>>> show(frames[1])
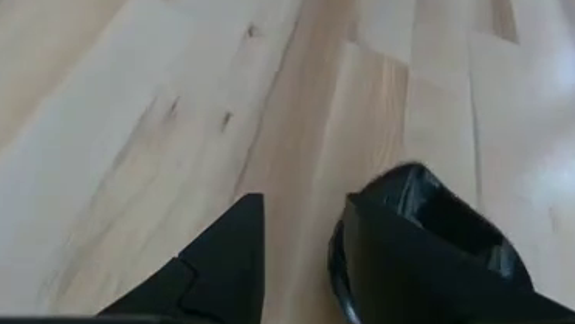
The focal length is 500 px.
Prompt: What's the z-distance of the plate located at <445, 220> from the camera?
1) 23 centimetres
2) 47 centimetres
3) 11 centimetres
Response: 1)

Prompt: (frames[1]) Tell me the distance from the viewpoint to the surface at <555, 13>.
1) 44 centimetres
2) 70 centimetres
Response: 1)

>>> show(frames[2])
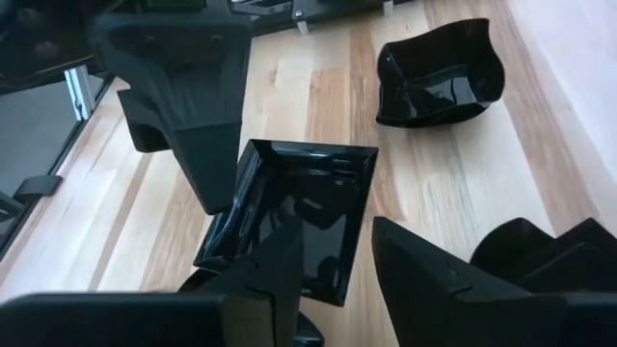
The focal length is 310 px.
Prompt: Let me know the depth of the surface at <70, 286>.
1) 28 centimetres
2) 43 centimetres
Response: 1)

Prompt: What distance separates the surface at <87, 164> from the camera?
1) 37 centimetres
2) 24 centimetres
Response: 1)

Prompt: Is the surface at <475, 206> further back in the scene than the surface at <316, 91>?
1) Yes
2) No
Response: 2)

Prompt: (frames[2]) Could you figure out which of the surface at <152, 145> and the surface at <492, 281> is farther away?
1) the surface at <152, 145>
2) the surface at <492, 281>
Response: 1)

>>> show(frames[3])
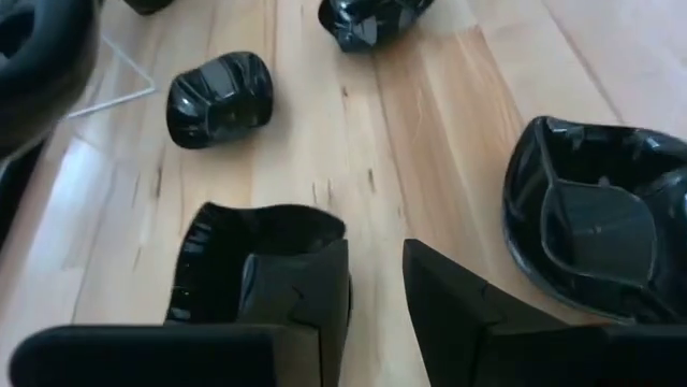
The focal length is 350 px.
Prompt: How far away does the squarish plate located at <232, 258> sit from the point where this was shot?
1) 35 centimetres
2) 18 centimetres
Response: 2)

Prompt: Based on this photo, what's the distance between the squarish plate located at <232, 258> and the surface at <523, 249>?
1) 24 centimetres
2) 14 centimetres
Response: 2)

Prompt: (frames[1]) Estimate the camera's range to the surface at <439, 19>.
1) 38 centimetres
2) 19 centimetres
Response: 1)

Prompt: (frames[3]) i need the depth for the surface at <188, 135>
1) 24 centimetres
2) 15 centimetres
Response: 1)

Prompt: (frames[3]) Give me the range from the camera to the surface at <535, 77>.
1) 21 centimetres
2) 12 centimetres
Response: 1)

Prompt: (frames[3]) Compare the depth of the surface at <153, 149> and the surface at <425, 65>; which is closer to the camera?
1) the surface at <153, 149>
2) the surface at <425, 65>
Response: 2)

